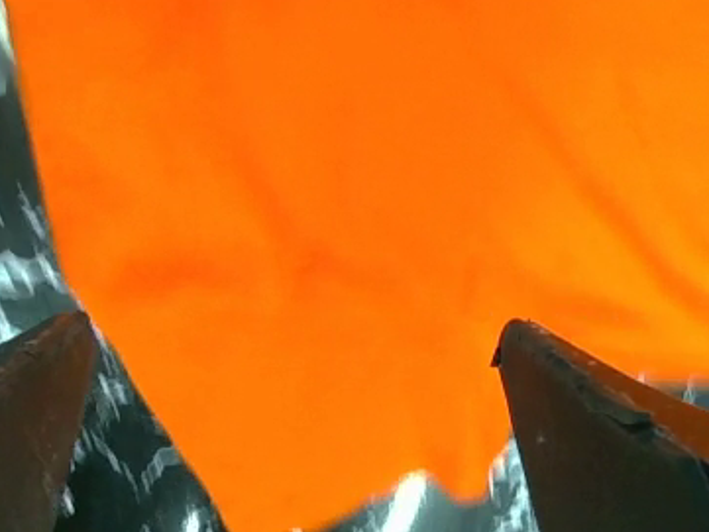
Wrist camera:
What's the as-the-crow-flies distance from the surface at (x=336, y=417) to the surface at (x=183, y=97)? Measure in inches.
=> Approx. 6.6 inches.
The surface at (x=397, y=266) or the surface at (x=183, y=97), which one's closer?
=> The surface at (x=183, y=97).
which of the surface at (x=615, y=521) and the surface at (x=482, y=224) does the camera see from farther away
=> The surface at (x=482, y=224).
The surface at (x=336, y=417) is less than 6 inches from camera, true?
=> No.
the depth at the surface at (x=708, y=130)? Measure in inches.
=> Approx. 11.9 inches.
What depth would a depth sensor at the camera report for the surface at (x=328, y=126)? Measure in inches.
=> Approx. 10.5 inches.
